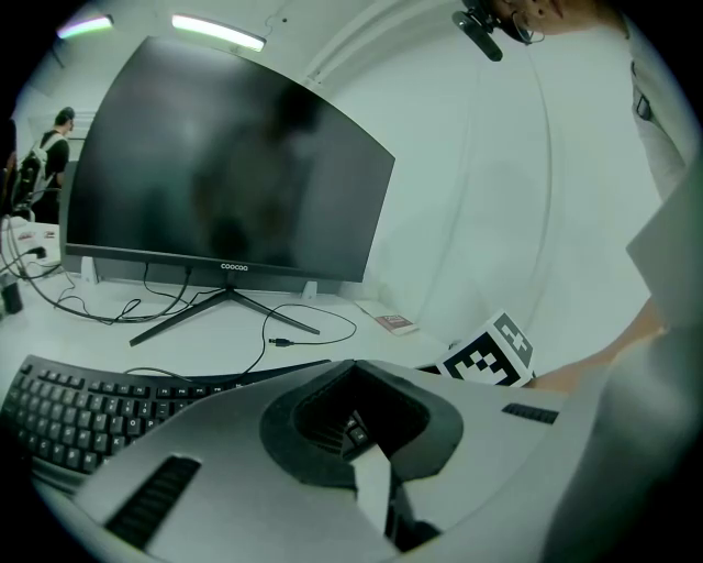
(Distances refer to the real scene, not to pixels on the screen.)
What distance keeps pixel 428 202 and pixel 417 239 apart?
15.1 cm

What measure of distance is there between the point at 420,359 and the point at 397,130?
1.07m

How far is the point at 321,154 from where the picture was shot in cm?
26.4

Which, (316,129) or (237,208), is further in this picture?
(316,129)

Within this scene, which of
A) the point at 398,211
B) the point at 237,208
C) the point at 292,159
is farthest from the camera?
the point at 398,211

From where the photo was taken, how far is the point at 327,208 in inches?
12.40

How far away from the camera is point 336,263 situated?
37.6 cm

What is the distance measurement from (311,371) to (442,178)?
728mm

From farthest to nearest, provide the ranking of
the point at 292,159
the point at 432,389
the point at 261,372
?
the point at 292,159 → the point at 261,372 → the point at 432,389

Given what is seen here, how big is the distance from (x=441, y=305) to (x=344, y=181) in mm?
465

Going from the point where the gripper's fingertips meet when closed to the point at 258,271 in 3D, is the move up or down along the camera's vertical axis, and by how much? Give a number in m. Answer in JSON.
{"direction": "up", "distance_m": 0.071}

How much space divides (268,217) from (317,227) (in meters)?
0.10

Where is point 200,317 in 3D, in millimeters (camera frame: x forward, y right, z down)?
(233, -274, 65)

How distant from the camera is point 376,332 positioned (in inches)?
16.57

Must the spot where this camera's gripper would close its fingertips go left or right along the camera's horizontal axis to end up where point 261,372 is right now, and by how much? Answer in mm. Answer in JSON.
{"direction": "left", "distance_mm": 121}

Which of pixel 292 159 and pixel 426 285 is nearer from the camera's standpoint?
pixel 292 159

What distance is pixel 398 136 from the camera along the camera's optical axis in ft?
2.29

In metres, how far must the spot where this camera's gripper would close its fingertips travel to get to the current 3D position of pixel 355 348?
0.24

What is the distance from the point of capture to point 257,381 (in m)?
0.16

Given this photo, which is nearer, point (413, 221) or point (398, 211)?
point (413, 221)

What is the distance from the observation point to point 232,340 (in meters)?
0.23

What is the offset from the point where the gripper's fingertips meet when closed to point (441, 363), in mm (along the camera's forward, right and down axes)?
(28, 76, 25)

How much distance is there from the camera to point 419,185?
606mm

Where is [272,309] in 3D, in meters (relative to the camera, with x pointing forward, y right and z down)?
(0.358, -0.185, 0.065)

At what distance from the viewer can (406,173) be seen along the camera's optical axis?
65.1cm

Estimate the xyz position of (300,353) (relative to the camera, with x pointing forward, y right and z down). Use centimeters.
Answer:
(26.2, -8.9, 12.3)

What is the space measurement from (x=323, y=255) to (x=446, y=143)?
27.62 inches
